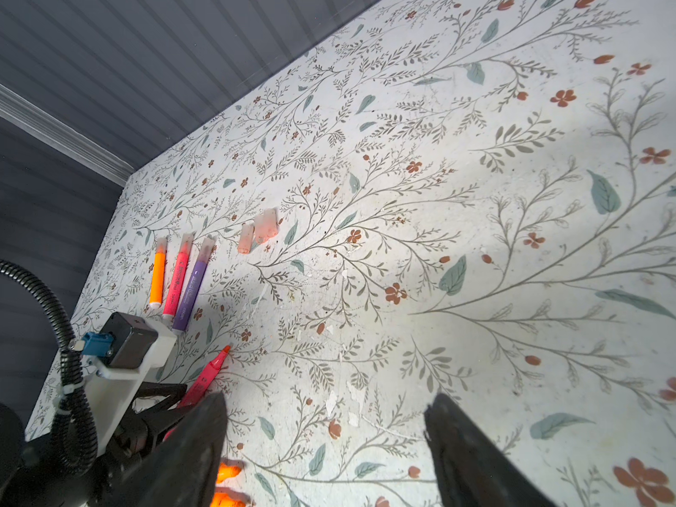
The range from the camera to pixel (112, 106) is 0.647 metres.
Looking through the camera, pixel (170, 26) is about 0.510 metres away.
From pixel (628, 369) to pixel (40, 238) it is 0.967 metres.
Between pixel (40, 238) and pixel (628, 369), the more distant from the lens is pixel (40, 238).
